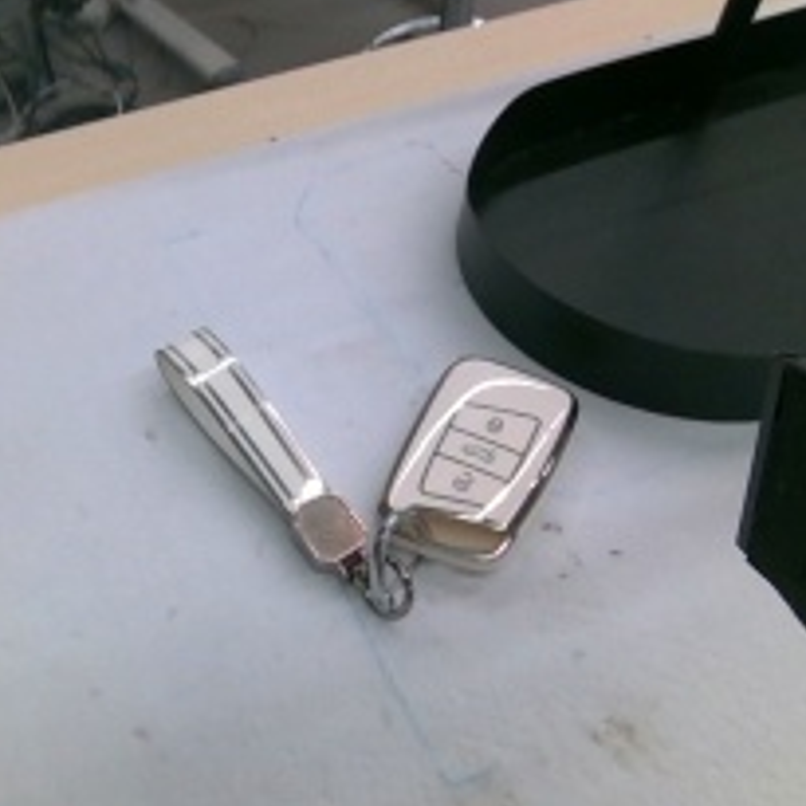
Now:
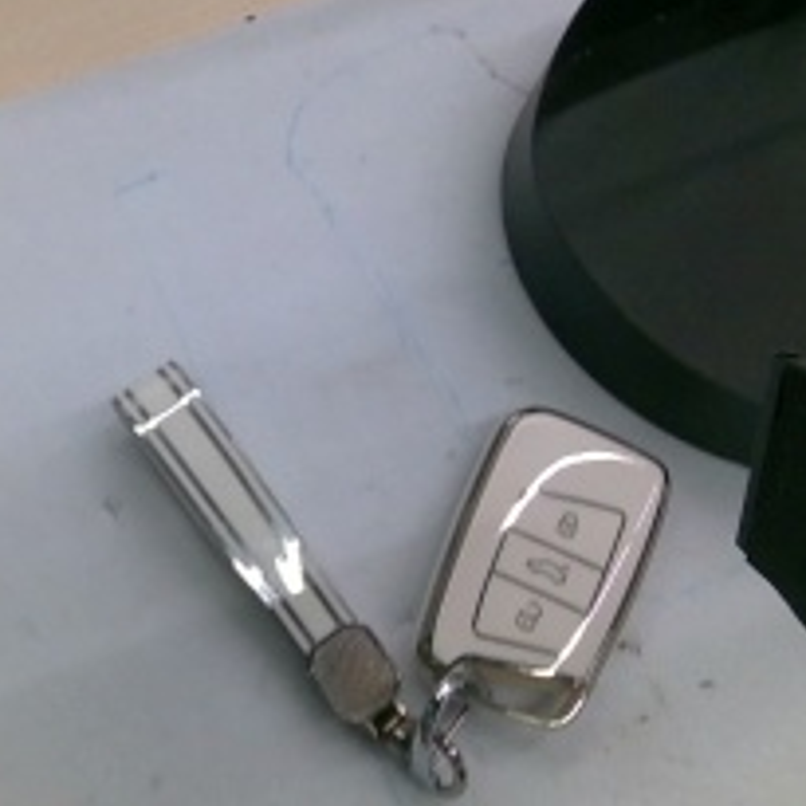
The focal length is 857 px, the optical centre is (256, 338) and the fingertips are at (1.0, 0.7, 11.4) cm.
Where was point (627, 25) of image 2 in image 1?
[551, 135]
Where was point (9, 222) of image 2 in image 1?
[86, 261]
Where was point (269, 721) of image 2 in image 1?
[264, 573]
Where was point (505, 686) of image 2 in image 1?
[443, 530]
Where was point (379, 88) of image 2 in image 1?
[367, 179]
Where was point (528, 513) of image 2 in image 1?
[462, 415]
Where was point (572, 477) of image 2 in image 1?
[496, 394]
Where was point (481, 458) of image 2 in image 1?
[430, 392]
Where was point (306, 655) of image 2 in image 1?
[292, 516]
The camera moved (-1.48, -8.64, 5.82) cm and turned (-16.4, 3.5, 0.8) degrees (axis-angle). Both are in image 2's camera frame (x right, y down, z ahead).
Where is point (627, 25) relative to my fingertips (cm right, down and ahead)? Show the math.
In image 1: (551, 135)
Lens distortion: small
Without the rotation = (551, 135) rotated by (16.4, -3.5, -0.8) degrees = (520, -148)
Disparity in y = -148 − 25 = -173 px
Pixels from centre = -148 − 338 = -486 px
Depth = (focal length × move down − pixels from centre × move ahead) ÷ disparity = (857 × (-8.64) − (-486) × 5.82) ÷ (-173) = (-7404.48 − (-2828.52)) ÷ (-173) = -4575.96 ÷ (-173) = 26.5 cm
Right of the camera = (x − centre x) × depth ÷ focal length = (627 − 256) × 26.5 ÷ 857 = 11.5 cm
Down from the camera = (y − centre y) × depth ÷ focal length = (25 − 338) × 26.5 ÷ 857 = -9.7 cm
From the fingertips = (right, down, depth) − fingertips = (11.5, -9.7, 26.5) − (1.0, 0.7, 11.4) = (10.5, -10.4, 15.1) cm
Would closing now pinch that exact spot? no
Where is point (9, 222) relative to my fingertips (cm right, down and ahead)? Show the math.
In image 1: (86, 261)
Lens distortion: small
Without the rotation = (86, 261) rotated by (16.4, -3.5, -0.8) degrees = (13, 0)
Disparity in y = 0 − 222 = -222 px
Pixels from centre = 0 − 338 = -338 px
Depth = (focal length × move down − pixels from centre × move ahead) ÷ disparity = (857 × (-8.64) − (-338) × 5.82) ÷ (-222) = (-7404.48 − (-1967.16)) ÷ (-222) = -5437.32 ÷ (-222) = 24.5 cm
Right of the camera = (x − centre x) × depth ÷ focal length = (9 − 256) × 24.5 ÷ 857 = -7.1 cm
Down from the camera = (y − centre y) × depth ÷ focal length = (222 − 338) × 24.5 ÷ 857 = -3.3 cm
From the fingertips = (right, down, depth) − fingertips = (-7.1, -3.3, 24.5) − (1.0, 0.7, 11.4) = (-8.1, -4.0, 13.1) cm
Would closing now pinch that exact spot? no
